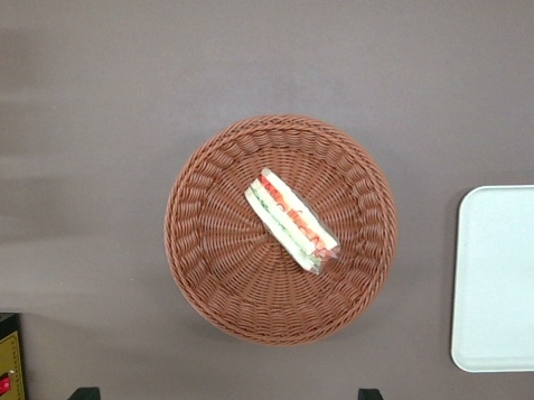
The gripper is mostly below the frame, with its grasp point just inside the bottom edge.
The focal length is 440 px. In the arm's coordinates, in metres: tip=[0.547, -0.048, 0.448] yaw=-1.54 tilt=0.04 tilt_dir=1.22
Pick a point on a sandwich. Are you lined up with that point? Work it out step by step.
Sandwich: at (291, 222)
Spot straight below the gripper: (265, 245)
Offset right in the image ≈ 0.033 m
Offset up in the image ≈ 0.038 m
Image right, in the arm's axes = (cos(yaw), sin(yaw)) = (cos(-1.54), sin(-1.54)) = (0.031, -1.000)
Image up, in the arm's axes = (-sin(yaw), cos(yaw)) = (1.000, 0.031)
Move = offset right * image right + offset up * image up = 0.033 * (0.031, -1.000) + 0.038 * (1.000, 0.031) = (0.039, -0.032) m
Goal = tip + move = (0.547, -0.048) + (0.039, -0.032) = (0.586, -0.080) m
Distance to move = sqrt(0.039^2 + (-0.032)^2) = 0.050 m
Lined up (within 0.02 m)? 0.050 >= 0.02, so no
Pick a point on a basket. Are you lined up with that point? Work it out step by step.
Basket: at (206, 272)
Spot straight below the gripper: (265, 245)
Offset right in the image ≈ -0.081 m
Offset up in the image ≈ -0.036 m
Image right, in the arm's axes = (cos(yaw), sin(yaw)) = (cos(-1.54), sin(-1.54)) = (0.031, -1.000)
Image up, in the arm's axes = (-sin(yaw), cos(yaw)) = (1.000, 0.031)
Move = offset right * image right + offset up * image up = -0.081 * (0.031, -1.000) + (-0.036) * (1.000, 0.031) = (-0.039, 0.080) m
Goal = tip + move = (0.547, -0.048) + (-0.039, 0.080) = (0.508, 0.032) m
Distance to move = sqrt((-0.039)^2 + 0.080^2) = 0.089 m
Lined up (within 0.02 m)? 0.089 >= 0.02, so no
